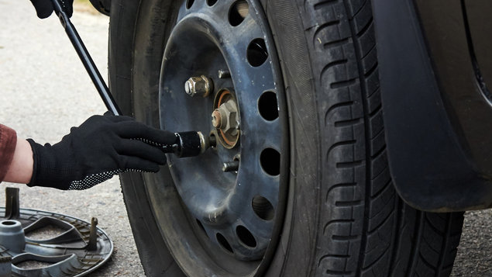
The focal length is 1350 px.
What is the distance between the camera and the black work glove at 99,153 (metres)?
It's about 1.426 m away.

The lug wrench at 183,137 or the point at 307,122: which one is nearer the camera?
The point at 307,122, by the look of it.

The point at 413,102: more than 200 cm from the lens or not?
No

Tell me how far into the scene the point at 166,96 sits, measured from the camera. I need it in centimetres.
Looks like 156.8 cm.

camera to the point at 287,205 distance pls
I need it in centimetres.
136.4 cm, roughly.

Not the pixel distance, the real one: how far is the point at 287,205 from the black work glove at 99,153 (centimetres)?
Approximately 21.7 cm.

